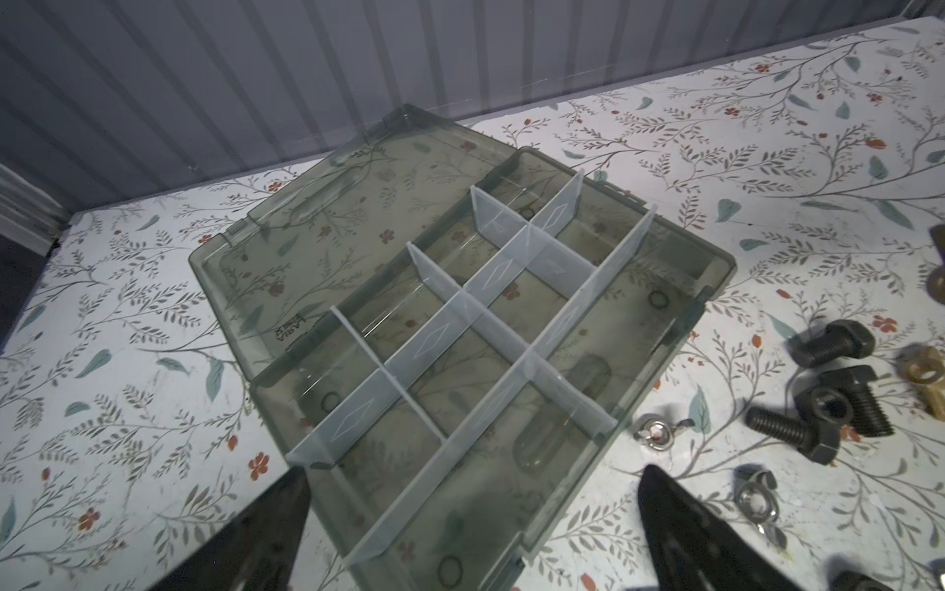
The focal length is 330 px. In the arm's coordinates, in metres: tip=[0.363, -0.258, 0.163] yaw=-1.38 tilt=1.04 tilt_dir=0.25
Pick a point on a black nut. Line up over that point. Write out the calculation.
Black nut: pixel (822, 403)
Going straight down, the gripper lands at: (493, 504)
Error right in the picture ≈ 0.221 m
Error up in the picture ≈ 0.054 m
Picture right, in the arm's axes = (cos(yaw), sin(yaw)) = (cos(-1.38), sin(-1.38)) = (0.190, -0.982)
Picture up, in the arm's axes = (-sin(yaw), cos(yaw)) = (0.982, 0.190)
Move = error right * picture right + error up * picture up = 0.221 * (0.190, -0.982) + 0.054 * (0.982, 0.190) = (0.095, -0.207) m
New position = tip + move = (0.363, -0.258) + (0.095, -0.207) = (0.458, -0.465) m
Length of the move = sqrt(0.095^2 + (-0.207)^2) = 0.228 m
Lined up before the move (within 0.02 m)? 0.228 >= 0.02, so no
